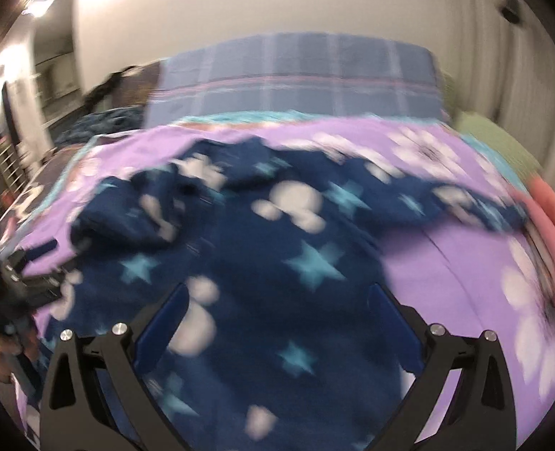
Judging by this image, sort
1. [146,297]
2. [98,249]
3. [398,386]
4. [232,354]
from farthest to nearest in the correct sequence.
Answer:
[98,249], [146,297], [232,354], [398,386]

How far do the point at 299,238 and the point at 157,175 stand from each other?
0.24 m

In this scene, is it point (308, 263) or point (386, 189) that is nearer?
point (308, 263)

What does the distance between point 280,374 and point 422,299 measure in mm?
154

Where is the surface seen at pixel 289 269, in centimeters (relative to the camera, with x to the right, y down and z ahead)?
(1.2, 4.4, 22.1)

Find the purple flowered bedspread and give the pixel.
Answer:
[467,265]

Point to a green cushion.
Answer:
(492,136)

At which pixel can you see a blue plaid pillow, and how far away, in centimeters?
[295,79], 81.8 centimeters

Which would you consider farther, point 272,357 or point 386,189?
point 386,189

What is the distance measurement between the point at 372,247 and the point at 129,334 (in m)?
0.22

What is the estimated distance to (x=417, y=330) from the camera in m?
0.07

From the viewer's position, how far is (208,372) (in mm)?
150

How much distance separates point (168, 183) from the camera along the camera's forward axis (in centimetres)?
29.6

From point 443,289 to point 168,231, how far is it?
1.093 feet

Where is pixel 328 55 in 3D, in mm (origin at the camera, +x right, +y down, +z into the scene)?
(236, -789, 789)

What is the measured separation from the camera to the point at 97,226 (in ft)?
0.76

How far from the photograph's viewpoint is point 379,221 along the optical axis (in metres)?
0.23

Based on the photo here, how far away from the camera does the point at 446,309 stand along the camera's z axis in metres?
0.17

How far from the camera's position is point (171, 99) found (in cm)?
84.4

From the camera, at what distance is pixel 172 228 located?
0.27 meters

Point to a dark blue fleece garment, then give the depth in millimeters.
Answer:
[278,265], 227 millimeters
